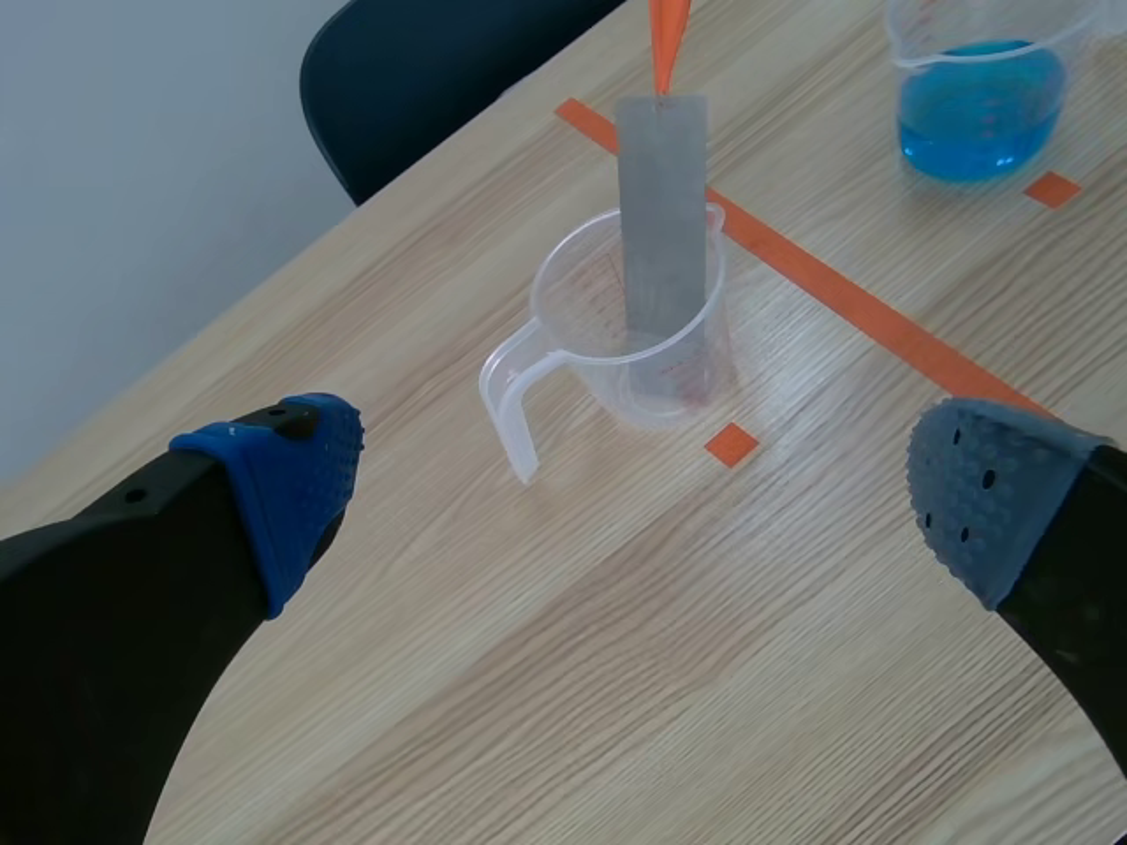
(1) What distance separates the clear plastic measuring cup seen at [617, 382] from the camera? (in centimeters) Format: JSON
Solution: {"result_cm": 32.1}
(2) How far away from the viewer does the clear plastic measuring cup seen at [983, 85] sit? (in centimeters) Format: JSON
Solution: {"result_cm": 32.6}
